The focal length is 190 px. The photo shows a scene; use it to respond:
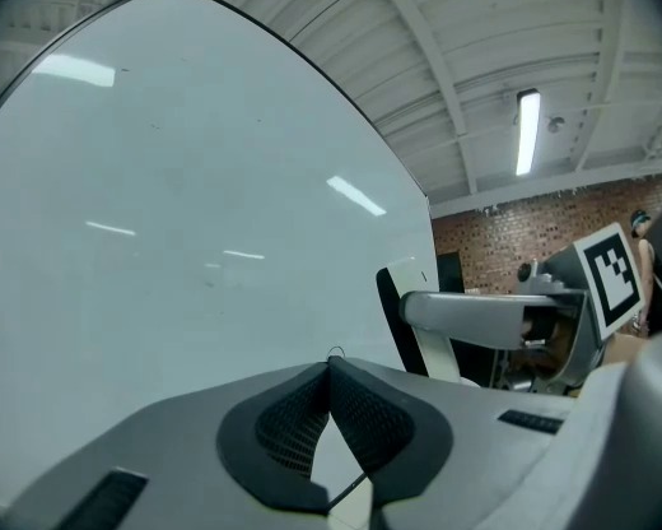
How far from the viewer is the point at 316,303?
0.778 feet

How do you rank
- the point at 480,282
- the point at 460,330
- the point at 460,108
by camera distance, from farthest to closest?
the point at 480,282 > the point at 460,108 > the point at 460,330

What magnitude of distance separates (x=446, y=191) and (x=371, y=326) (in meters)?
2.988

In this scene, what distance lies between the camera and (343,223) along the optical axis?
0.307m

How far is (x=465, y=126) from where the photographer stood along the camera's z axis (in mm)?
1338

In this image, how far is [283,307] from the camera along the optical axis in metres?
0.200

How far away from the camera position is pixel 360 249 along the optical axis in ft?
1.107

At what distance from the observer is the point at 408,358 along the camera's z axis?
0.123m

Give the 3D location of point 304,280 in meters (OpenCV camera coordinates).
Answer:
(-0.031, 0.019, 0.229)

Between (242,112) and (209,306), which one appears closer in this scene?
(209,306)

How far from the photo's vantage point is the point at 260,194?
0.196m

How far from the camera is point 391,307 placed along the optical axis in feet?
0.441

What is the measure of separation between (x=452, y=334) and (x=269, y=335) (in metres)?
0.161

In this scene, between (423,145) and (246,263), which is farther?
(423,145)

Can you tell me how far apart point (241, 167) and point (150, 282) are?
0.142 metres

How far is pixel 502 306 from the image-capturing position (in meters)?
0.089

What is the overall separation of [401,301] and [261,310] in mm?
131

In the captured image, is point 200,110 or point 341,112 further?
point 341,112

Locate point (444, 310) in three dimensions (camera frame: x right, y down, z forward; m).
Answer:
(0.069, 0.027, 0.105)

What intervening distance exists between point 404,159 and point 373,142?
191.5 centimetres

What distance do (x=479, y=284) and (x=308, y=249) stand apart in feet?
9.106

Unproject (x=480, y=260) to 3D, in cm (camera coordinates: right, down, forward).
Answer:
(199.5, -6.7, 219.7)

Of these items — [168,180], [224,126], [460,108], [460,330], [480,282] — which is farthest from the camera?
[480,282]
